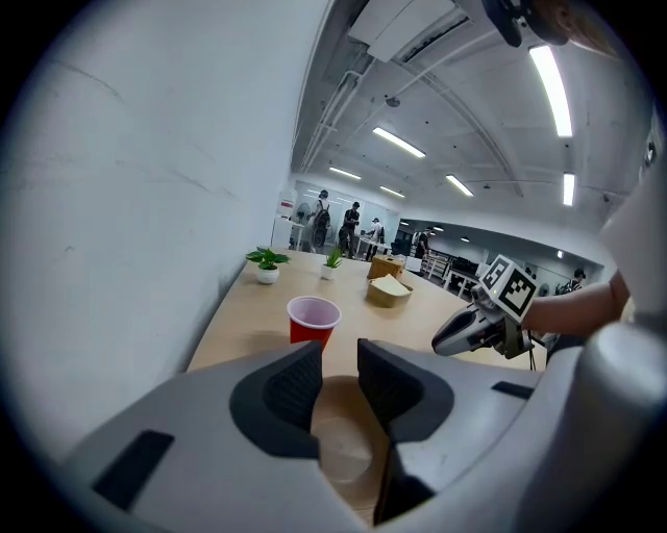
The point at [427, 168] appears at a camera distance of 382.5 centimetres.
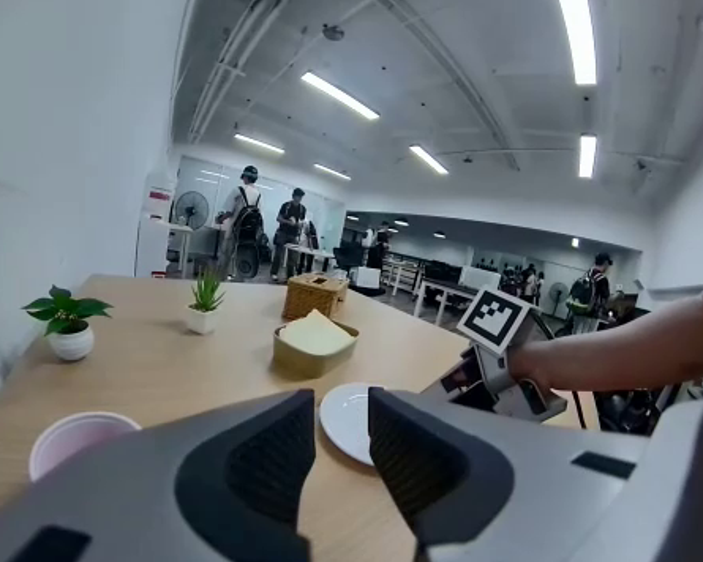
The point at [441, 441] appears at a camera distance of 5.8 centimetres.
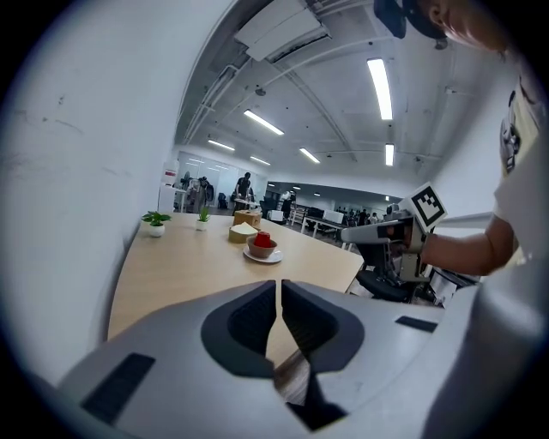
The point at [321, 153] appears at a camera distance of 491.4 centimetres.
